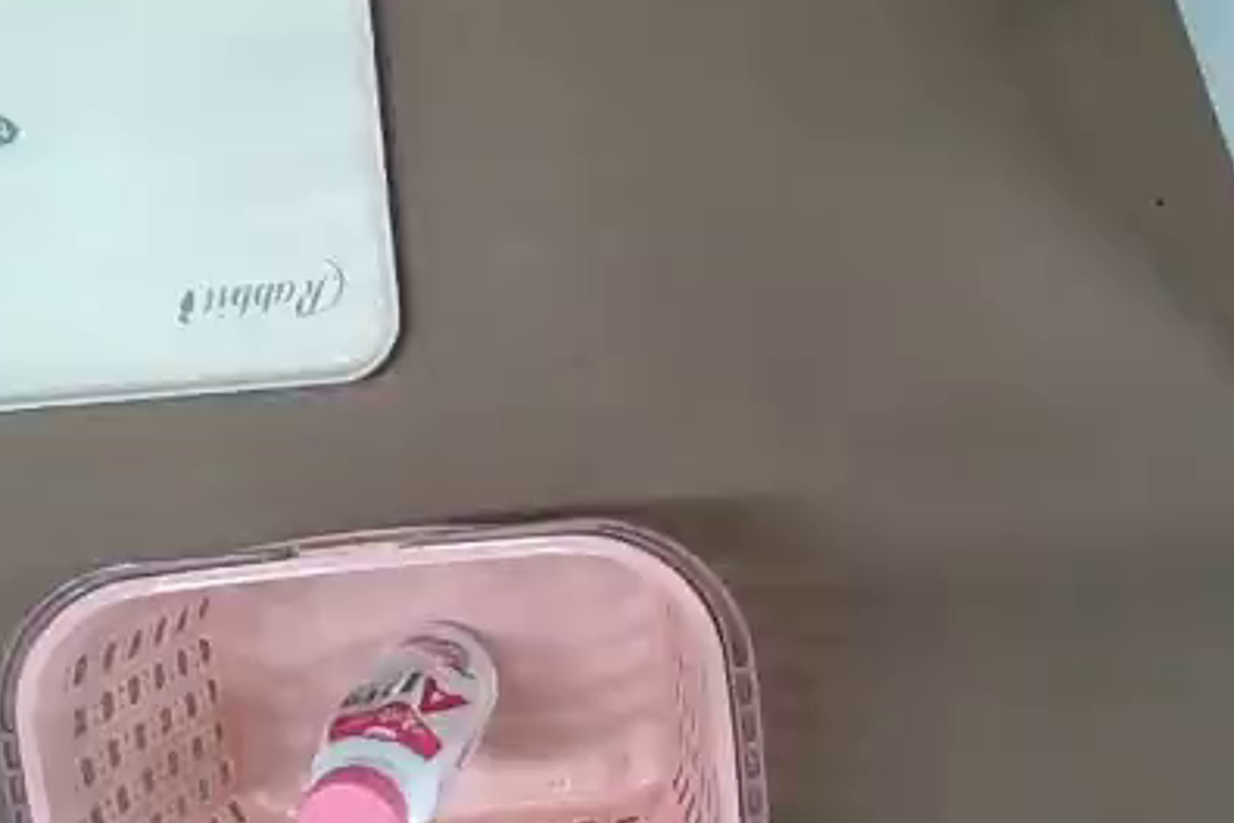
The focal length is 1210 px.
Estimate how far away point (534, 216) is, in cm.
61.0
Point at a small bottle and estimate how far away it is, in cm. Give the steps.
Location: (406, 724)
Opposite edges: (334, 714), (445, 783)
Size in pixels = √((445 - 334)² + (783 - 714)²) = 131 px
Physical size ≈ 5.3 cm
Depth = focal length · physical size / size in pixels = 1210 · 5.3 / 131 = 49.0 cm
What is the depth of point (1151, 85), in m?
0.593
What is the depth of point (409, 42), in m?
0.601
